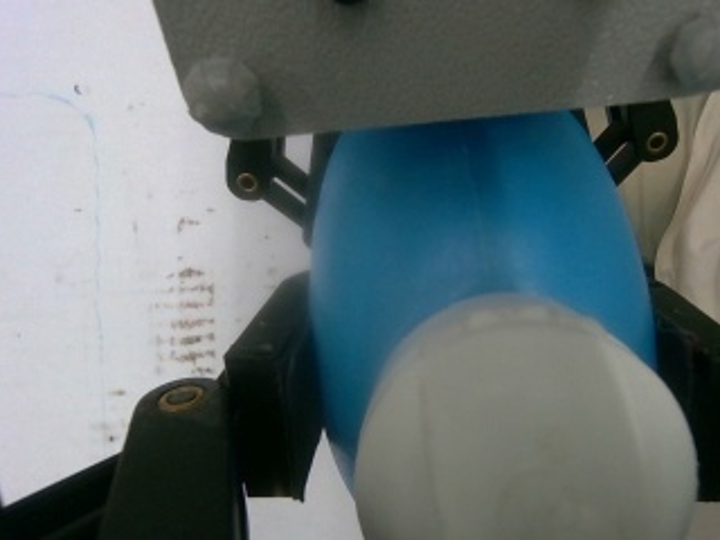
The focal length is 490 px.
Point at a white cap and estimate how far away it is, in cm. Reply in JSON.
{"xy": [525, 444], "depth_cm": 5.1}
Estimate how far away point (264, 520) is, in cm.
33.1
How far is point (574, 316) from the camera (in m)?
0.061
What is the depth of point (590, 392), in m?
0.054
